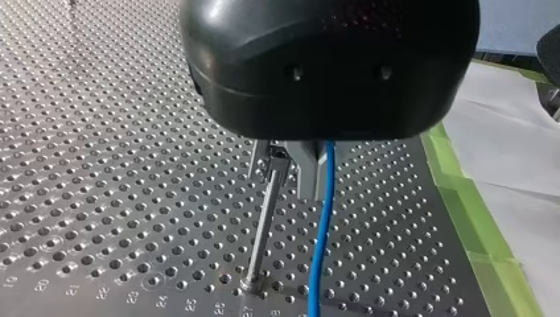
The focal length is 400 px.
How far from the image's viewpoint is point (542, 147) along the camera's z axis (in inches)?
23.88

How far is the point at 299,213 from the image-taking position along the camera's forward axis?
0.373 metres

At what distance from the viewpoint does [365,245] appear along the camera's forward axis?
35.6 centimetres

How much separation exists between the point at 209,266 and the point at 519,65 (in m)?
0.852

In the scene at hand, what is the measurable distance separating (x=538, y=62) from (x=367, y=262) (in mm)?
766

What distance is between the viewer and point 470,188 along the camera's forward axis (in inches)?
18.00

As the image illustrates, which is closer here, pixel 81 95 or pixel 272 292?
pixel 272 292

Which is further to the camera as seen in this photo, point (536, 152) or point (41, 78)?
point (536, 152)

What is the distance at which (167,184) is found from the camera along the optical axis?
0.368 meters

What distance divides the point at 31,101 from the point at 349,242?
14.18 inches

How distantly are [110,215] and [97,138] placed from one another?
0.360 feet

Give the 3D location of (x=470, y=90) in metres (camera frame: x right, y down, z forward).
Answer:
(0.325, -0.140, 0.703)

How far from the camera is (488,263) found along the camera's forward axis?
1.208 ft

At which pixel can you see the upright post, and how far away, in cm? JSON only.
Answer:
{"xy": [262, 225], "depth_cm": 26.0}

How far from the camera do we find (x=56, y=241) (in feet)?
0.985

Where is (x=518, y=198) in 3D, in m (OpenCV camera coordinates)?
(0.266, 0.032, 0.459)

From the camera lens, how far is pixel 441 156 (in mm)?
498

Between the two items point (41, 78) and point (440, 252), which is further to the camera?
point (41, 78)
